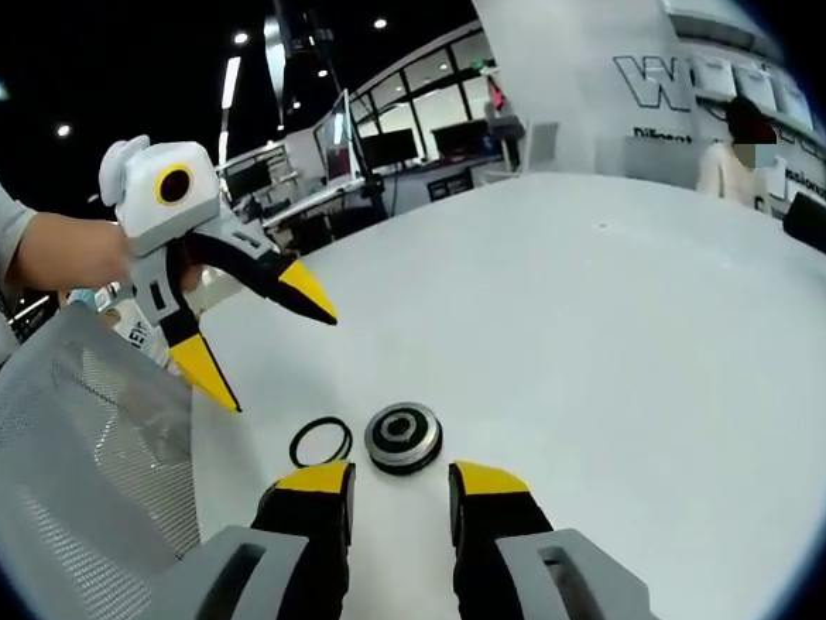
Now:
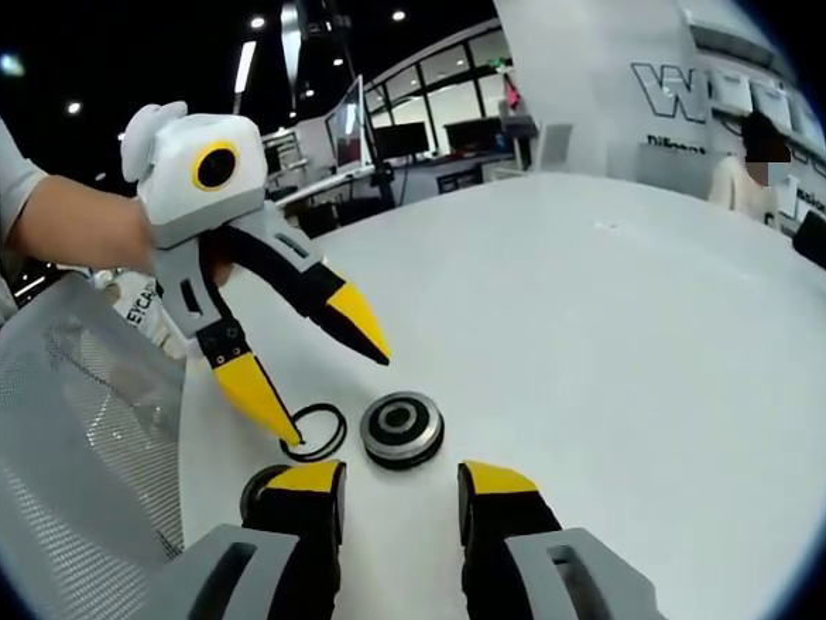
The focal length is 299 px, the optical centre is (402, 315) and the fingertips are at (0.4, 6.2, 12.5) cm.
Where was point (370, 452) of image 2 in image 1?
[375, 460]
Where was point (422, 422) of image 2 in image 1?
[422, 430]
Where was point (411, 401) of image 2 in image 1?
[411, 411]
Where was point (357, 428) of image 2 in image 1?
[362, 438]
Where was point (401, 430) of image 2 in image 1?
[402, 438]
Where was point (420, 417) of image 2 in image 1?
[419, 425]
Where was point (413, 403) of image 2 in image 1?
[412, 413]
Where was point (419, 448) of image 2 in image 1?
[419, 454]
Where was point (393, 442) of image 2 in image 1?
[395, 450]
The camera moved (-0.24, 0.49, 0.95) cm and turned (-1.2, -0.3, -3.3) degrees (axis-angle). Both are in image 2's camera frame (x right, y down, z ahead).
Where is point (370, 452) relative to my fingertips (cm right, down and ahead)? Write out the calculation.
Match in image 1: (375, 460)
Lens distortion: small
With the camera's turn undone = (375, 460) rotated by (1.2, 0.3, 3.3) degrees = (369, 451)
Shift in x = 369 − 370 = -1 px, too small to triangulate
Estimated depth ≈ 13.9 cm
Right of the camera ≈ -1.6 cm
Down from the camera ≈ 6.9 cm
From the fingertips = (right, down, depth) − fingertips = (-1.6, 6.9, 13.9) − (0.4, 6.2, 12.5) = (-2.0, 0.7, 1.4) cm
Is that point where the fingertips would close? maybe
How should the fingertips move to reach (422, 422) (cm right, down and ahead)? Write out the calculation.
Match in image 1: (422, 430)
Lens distortion: small
With the camera's turn undone = (422, 430) rotated by (1.2, 0.3, 3.3) degrees = (417, 424)
Shift in x = 417 − 422 = -5 px, too small to triangulate
Estimated depth ≈ 13.7 cm
Right of the camera ≈ 1.0 cm
Down from the camera ≈ 5.2 cm
From the fingertips = (right, down, depth) − fingertips = (1.0, 5.2, 13.7) − (0.4, 6.2, 12.5) = (0.6, -1.0, 1.2) cm
Is that point where the fingertips would close? maybe
